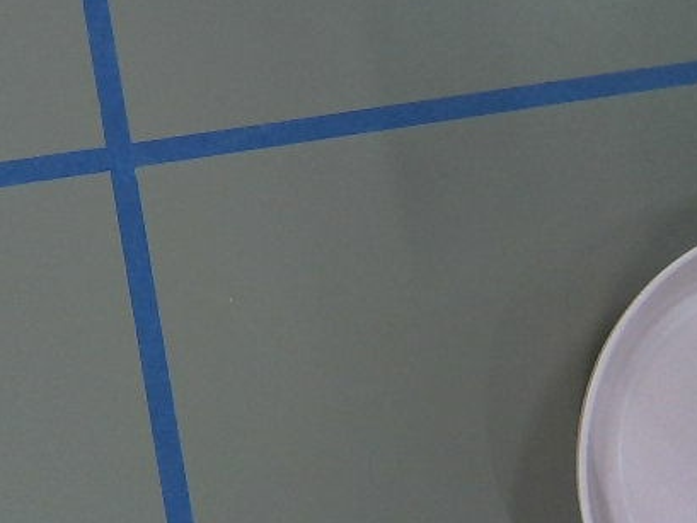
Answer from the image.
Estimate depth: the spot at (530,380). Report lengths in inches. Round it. 13 inches
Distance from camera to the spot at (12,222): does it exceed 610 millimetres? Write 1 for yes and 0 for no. 0
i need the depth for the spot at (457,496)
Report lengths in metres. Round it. 0.33 metres
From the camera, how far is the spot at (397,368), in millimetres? 330 millimetres
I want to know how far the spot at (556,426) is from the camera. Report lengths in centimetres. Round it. 34 centimetres
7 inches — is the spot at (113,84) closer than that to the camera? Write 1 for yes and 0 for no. 0
